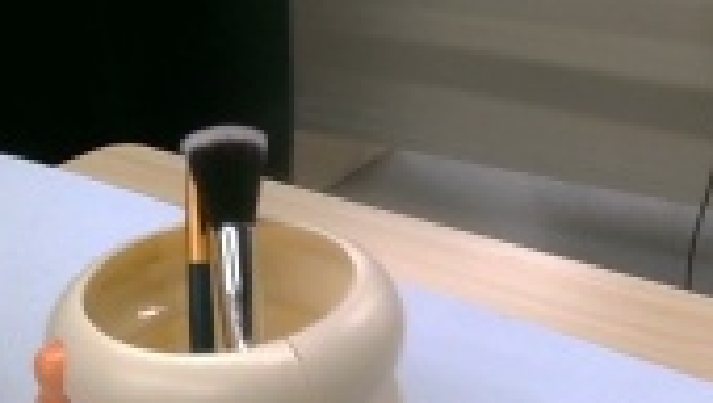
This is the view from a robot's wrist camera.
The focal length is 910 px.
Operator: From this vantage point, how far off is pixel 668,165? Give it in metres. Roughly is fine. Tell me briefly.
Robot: 1.5 meters.
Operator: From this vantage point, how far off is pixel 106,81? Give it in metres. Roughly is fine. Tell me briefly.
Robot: 1.2 meters.
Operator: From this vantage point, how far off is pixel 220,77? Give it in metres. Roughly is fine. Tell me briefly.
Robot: 1.4 meters.
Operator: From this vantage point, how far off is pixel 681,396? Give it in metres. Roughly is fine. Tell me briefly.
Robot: 0.4 meters.
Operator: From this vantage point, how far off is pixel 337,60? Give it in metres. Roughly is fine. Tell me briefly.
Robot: 1.8 meters.
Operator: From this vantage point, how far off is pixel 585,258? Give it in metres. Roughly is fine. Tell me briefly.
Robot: 1.8 meters.
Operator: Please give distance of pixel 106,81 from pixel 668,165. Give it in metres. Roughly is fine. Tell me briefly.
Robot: About 0.9 meters.
